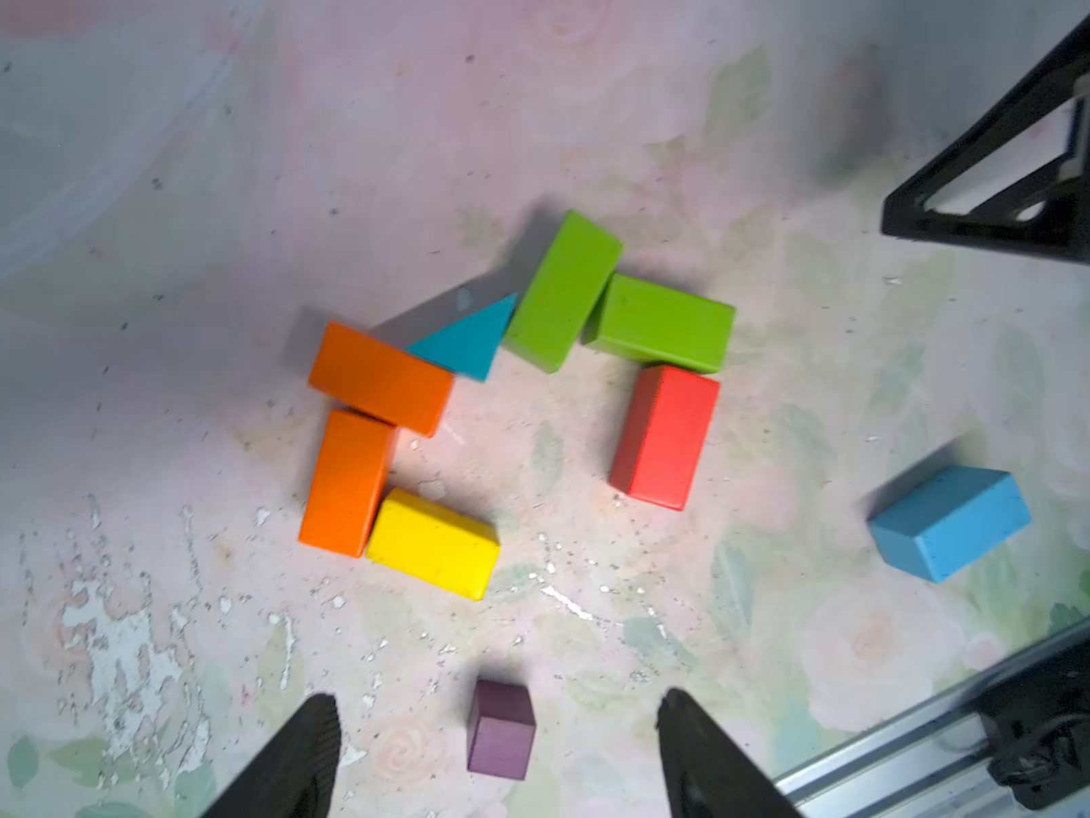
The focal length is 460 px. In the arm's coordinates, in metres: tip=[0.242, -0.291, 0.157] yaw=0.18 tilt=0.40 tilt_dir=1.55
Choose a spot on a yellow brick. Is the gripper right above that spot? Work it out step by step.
Yellow brick: at (431, 544)
Going straight down, the gripper lands at: (477, 507)
Offset right in the picture ≈ -0.022 m
Offset up in the picture ≈ -0.009 m
Picture right, in the arm's axes = (cos(yaw), sin(yaw)) = (cos(0.18), sin(0.18)) = (0.984, 0.179)
Picture up, in the arm's axes = (-sin(yaw), cos(yaw)) = (-0.179, 0.984)
Move = offset right × picture right + offset up × picture up = -0.022 × (0.984, 0.179) + (-0.009) × (-0.179, 0.984) = (-0.020, -0.013) m
Target = tip + move = (0.242, -0.291) + (-0.020, -0.013) = (0.222, -0.304) m
Distance to move = √((-0.020)² + (-0.013)²) = 0.024 m
Lined up (within 0.02 m)? 0.024 ≥ 0.02, so no
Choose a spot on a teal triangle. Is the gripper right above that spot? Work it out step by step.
Teal triangle: at (466, 343)
Going straight down, the gripper lands at: (477, 507)
Offset right in the picture ≈ -0.005 m
Offset up in the picture ≈ 0.076 m
Picture right, in the arm's axes = (cos(yaw), sin(yaw)) = (cos(0.18), sin(0.18)) = (0.984, 0.179)
Picture up, in the arm's axes = (-sin(yaw), cos(yaw)) = (-0.179, 0.984)
Move = offset right × picture right + offset up × picture up = -0.005 × (0.984, 0.179) + 0.076 × (-0.179, 0.984) = (-0.019, 0.074) m
Target = tip + move = (0.242, -0.291) + (-0.019, 0.074) = (0.223, -0.217) m
Distance to move = √((-0.019)² + 0.074²) = 0.076 m
Lined up (within 0.02 m)? 0.076 ≥ 0.02, so no
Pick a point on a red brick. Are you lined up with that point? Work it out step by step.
Red brick: at (663, 437)
Going straight down, the gripper lands at: (477, 507)
Offset right in the picture ≈ 0.084 m
Offset up in the picture ≈ 0.037 m
Picture right, in the arm's axes = (cos(yaw), sin(yaw)) = (cos(0.18), sin(0.18)) = (0.984, 0.179)
Picture up, in the arm's axes = (-sin(yaw), cos(yaw)) = (-0.179, 0.984)
Move = offset right × picture right + offset up × picture up = 0.084 × (0.984, 0.179) + 0.037 × (-0.179, 0.984) = (0.076, 0.051) m
Target = tip + move = (0.242, -0.291) + (0.076, 0.051) = (0.318, -0.240) m
Distance to move = √(0.076² + 0.051²) = 0.092 m
Lined up (within 0.02 m)? 0.092 ≥ 0.02, so no
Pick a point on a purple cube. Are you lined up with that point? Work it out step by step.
Purple cube: at (499, 730)
Going straight down, the gripper lands at: (477, 507)
Offset right in the picture ≈ 0.008 m
Offset up in the picture ≈ -0.093 m
Picture right, in the arm's axes = (cos(yaw), sin(yaw)) = (cos(0.18), sin(0.18)) = (0.984, 0.179)
Picture up, in the arm's axes = (-sin(yaw), cos(yaw)) = (-0.179, 0.984)
Move = offset right × picture right + offset up × picture up = 0.008 × (0.984, 0.179) + (-0.093) × (-0.179, 0.984) = (0.025, -0.090) m
Target = tip + move = (0.242, -0.291) + (0.025, -0.090) = (0.267, -0.381) m
Distance to move = √(0.025² + (-0.090)²) = 0.093 m
Lined up (within 0.02 m)? 0.093 ≥ 0.02, so no
